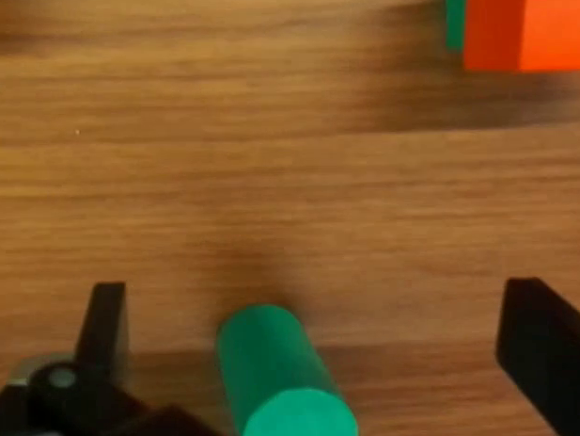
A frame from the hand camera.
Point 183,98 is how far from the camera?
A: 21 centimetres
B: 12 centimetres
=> A
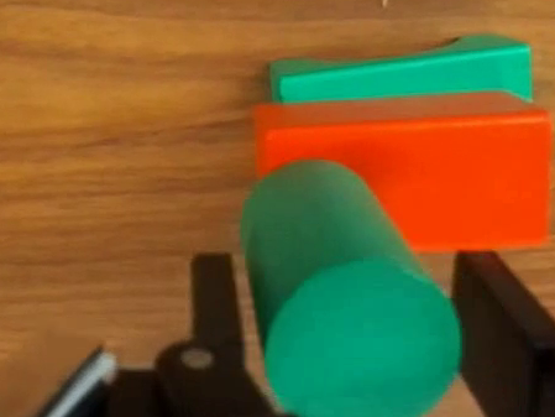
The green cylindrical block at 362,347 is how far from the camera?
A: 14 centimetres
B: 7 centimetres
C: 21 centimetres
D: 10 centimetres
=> A
